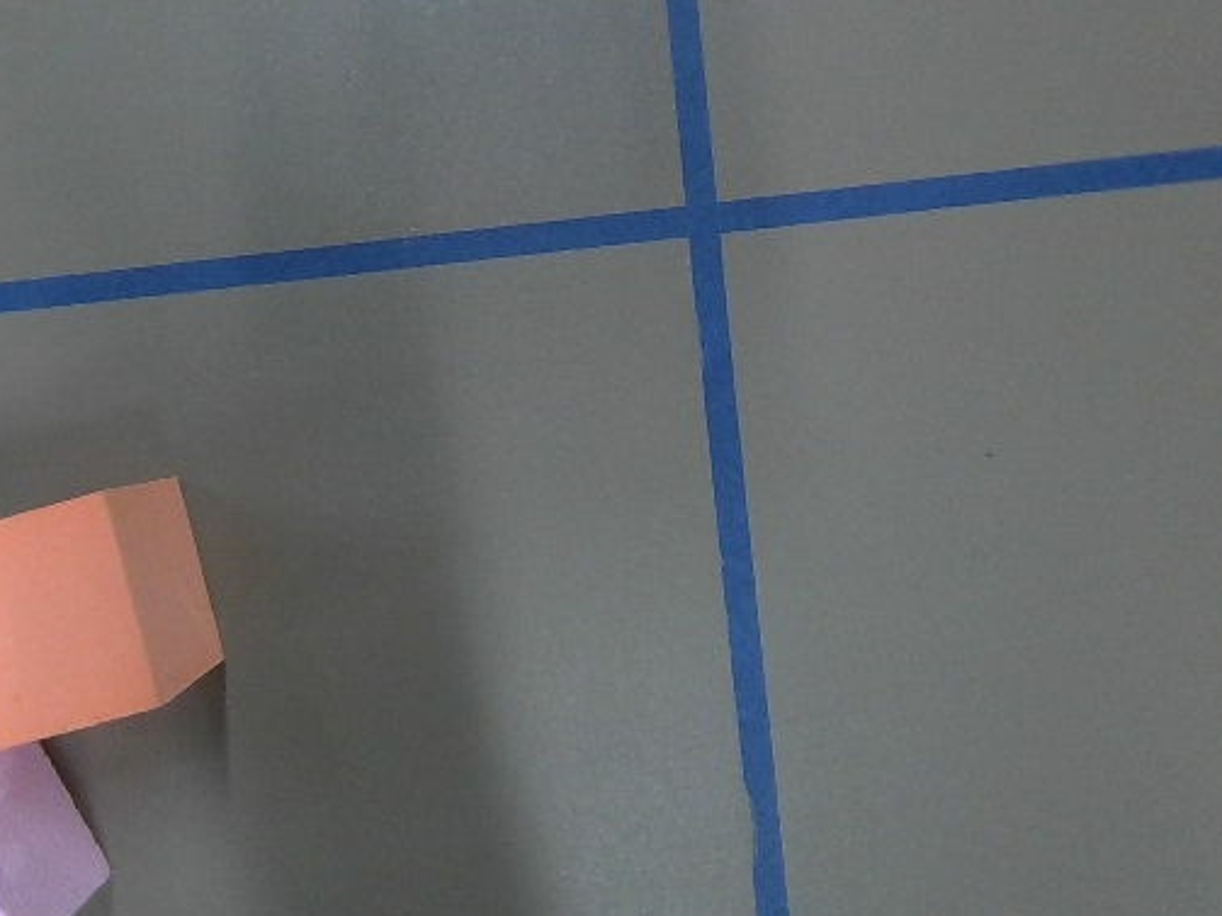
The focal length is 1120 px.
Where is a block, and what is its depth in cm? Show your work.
Position in the image: (66, 613)
Endpoints: (39, 510), (96, 723)
Apparent size = sqrt((96 - 39)^2 + (723 - 510)^2) = 220 px
True size ≈ 6.1 cm
Depth = focal length * true size / apparent size = 1120 * 6.1 / 220 = 31.1 cm
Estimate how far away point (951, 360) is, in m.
0.354
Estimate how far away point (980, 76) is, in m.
0.353
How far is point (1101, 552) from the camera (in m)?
0.351
